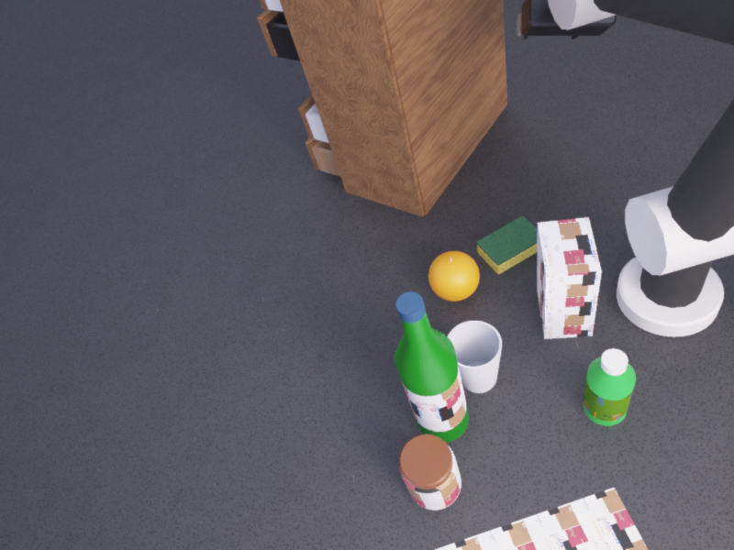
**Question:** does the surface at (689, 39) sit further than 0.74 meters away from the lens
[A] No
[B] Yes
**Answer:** B

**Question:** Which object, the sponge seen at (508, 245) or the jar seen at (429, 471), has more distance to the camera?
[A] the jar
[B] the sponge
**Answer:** B

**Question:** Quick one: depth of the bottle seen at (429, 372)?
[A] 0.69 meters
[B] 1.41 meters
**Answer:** A

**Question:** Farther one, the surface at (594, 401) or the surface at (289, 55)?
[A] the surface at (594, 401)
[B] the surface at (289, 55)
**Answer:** B

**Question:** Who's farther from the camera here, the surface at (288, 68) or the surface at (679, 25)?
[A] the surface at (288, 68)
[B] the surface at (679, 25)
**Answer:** A

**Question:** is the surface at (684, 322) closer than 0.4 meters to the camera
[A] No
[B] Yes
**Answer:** A

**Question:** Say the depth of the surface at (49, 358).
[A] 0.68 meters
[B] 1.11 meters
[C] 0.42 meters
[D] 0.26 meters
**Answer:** B

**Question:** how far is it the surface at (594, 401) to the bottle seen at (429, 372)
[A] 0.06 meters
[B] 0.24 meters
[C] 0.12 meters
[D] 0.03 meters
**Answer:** B

